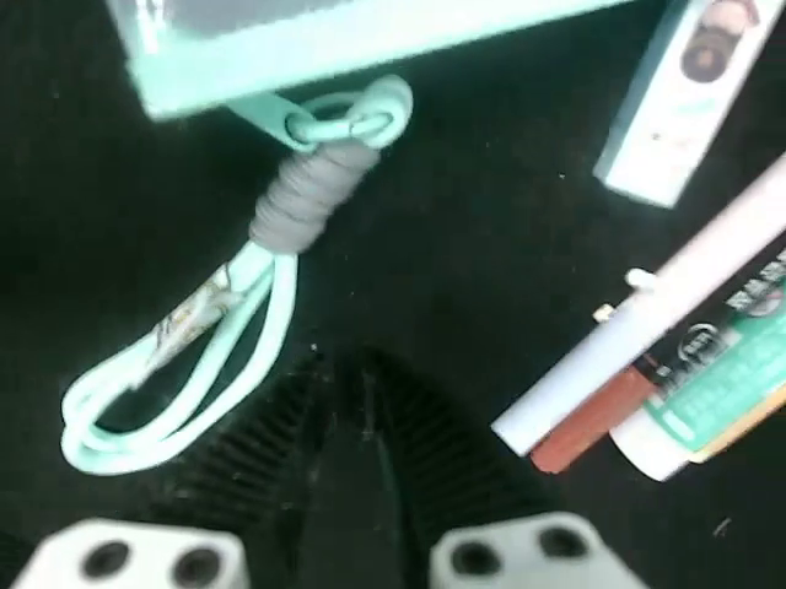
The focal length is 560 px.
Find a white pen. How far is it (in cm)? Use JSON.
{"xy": [651, 307], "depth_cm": 13.7}
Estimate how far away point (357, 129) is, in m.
0.12
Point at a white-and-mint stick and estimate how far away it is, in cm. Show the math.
Pixel: (682, 104)
Edges: (641, 64), (729, 111)
Size in the image = sqrt((729 - 641)**2 + (111 - 64)**2) = 100 px
True size ~ 2.0 cm
Depth = focal length * true size / size in the image = 560 * 2.0 / 100 = 11.2 cm
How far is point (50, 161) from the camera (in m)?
0.14
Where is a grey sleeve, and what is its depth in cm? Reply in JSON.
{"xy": [313, 196], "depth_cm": 12.6}
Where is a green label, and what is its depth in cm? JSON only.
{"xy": [706, 399], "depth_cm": 14.0}
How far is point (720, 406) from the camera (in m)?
0.14
